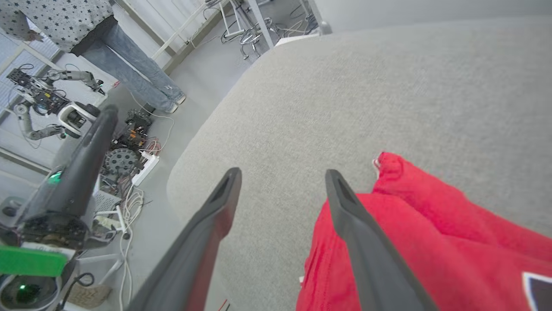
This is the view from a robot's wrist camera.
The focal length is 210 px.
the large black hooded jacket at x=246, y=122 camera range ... not found
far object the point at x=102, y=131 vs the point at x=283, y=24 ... the point at x=283, y=24
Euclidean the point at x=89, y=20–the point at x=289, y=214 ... 2.495 metres
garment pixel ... x=431, y=242
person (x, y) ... x=108, y=34
